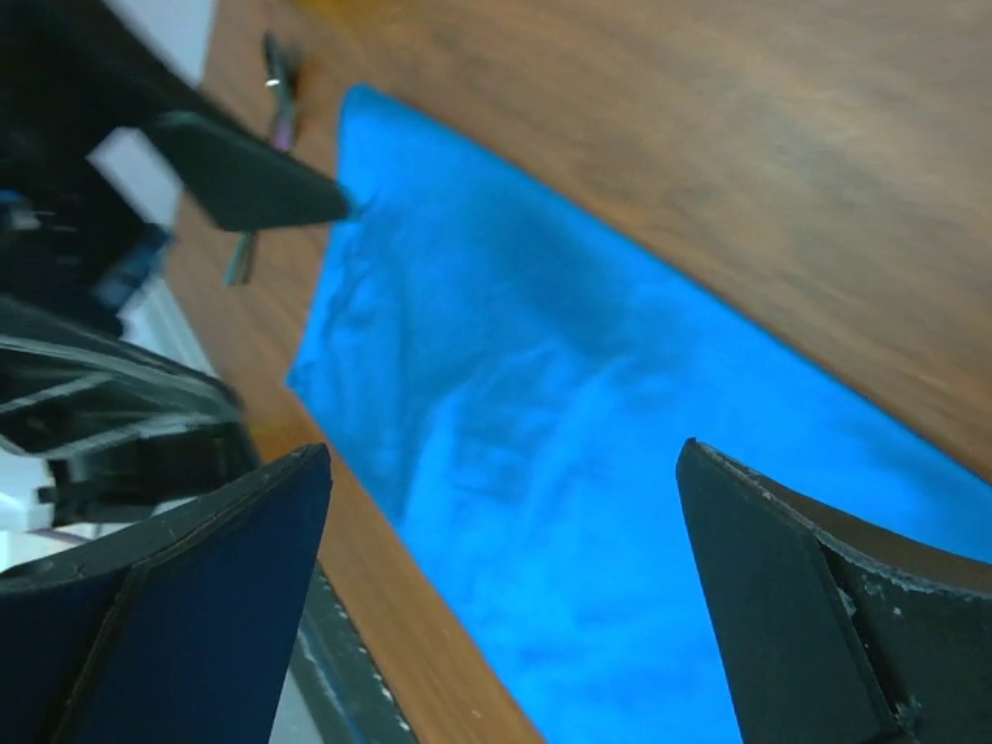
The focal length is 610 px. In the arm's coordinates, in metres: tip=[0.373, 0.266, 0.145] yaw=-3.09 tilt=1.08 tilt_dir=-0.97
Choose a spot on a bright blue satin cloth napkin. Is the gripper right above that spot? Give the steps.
Bright blue satin cloth napkin: at (512, 372)
Going straight down, the gripper lands at: (728, 420)
Gap right in the picture ≈ -0.116 m
Gap up in the picture ≈ 0.018 m
Picture right, in the arm's axes = (cos(yaw), sin(yaw)) = (cos(-3.09), sin(-3.09)) = (-0.999, -0.052)
Picture up, in the arm's axes = (-sin(yaw), cos(yaw)) = (0.052, -0.999)
Move = gap right * picture right + gap up * picture up = -0.116 * (-0.999, -0.052) + 0.018 * (0.052, -0.999) = (0.117, -0.012) m
Goal = tip + move = (0.373, 0.266) + (0.117, -0.012) = (0.490, 0.254) m
Length of the move = sqrt(0.117^2 + (-0.012)^2) = 0.118 m
Lined up (within 0.02 m)? 0.118 >= 0.02, so no
